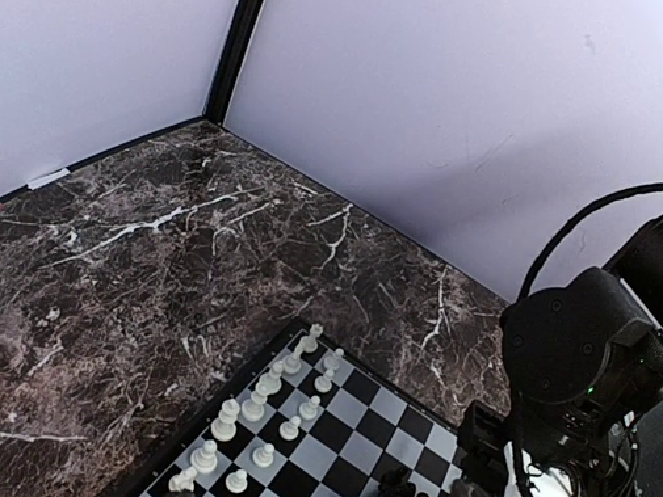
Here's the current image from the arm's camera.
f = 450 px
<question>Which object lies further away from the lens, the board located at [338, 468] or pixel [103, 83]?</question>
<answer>Of the two, the board located at [338, 468] and pixel [103, 83], the farther is pixel [103, 83].</answer>
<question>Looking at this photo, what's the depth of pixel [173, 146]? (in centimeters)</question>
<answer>In camera coordinates, pixel [173, 146] has a depth of 63.7 centimeters.</answer>
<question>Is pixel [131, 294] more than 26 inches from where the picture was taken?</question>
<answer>no</answer>
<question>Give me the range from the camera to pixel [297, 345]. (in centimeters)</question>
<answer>The depth of pixel [297, 345] is 41.6 centimeters.</answer>
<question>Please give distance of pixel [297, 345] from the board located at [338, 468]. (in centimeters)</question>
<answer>A straight line from pixel [297, 345] to the board located at [338, 468] would be 12.5 centimeters long.</answer>
